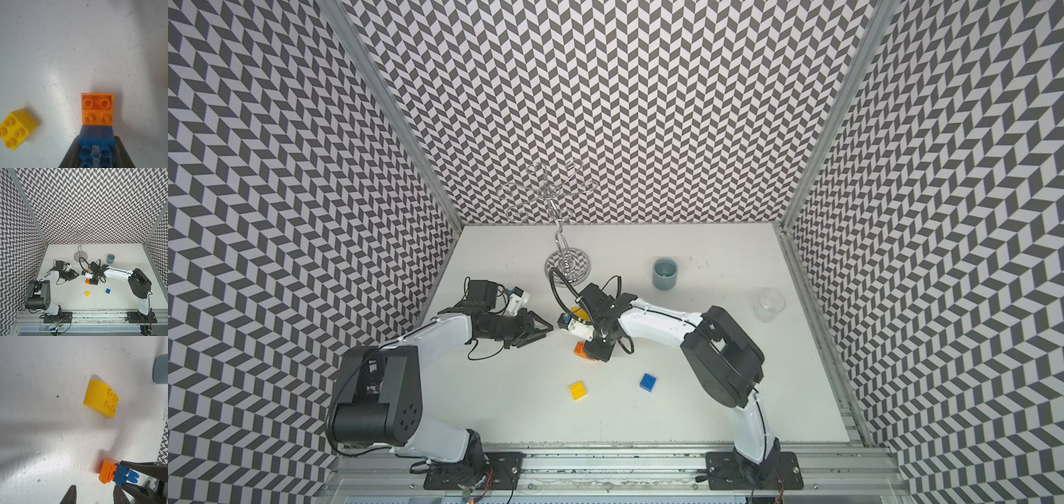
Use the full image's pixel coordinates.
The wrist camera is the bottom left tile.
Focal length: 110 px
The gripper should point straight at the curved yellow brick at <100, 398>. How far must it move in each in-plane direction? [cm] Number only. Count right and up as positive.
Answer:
1.6, 5.5
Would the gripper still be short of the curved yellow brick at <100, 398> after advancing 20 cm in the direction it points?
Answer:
No
